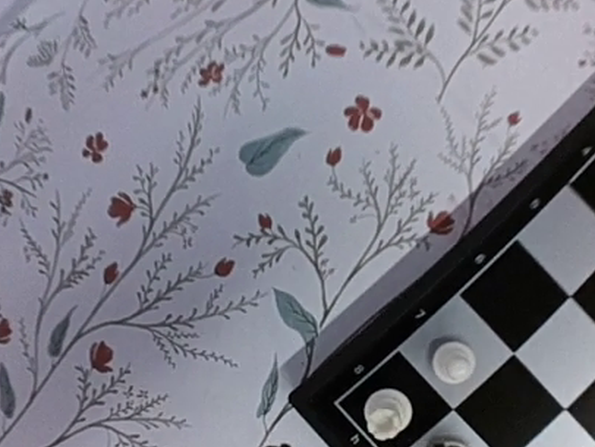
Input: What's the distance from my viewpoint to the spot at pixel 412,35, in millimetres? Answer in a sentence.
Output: In camera coordinates, the spot at pixel 412,35 has a depth of 222 millimetres.
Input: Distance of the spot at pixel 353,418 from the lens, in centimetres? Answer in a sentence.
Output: The camera is separated from the spot at pixel 353,418 by 18.3 centimetres.
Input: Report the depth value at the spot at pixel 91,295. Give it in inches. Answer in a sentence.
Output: In camera coordinates, the spot at pixel 91,295 has a depth of 9.4 inches.
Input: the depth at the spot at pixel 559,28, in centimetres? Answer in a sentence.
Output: From where the picture was taken, the spot at pixel 559,28 is about 20.6 centimetres away.
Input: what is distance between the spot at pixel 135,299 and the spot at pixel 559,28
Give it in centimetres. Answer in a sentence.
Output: Measured point to point, the spot at pixel 135,299 and the spot at pixel 559,28 are 24.3 centimetres apart.
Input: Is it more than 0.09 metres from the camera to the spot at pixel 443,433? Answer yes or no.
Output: yes
